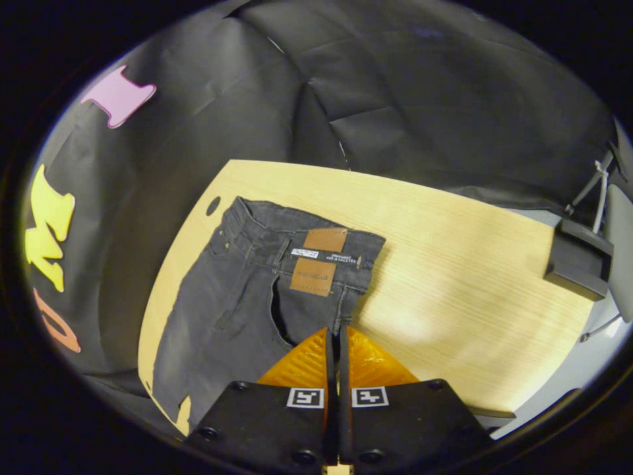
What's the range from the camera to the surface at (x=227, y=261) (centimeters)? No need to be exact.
30cm
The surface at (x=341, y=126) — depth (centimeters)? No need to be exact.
75cm
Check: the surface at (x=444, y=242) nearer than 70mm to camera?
no
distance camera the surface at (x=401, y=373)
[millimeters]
74mm
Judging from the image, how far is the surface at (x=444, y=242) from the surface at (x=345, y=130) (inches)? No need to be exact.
31in
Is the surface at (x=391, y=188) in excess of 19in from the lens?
no
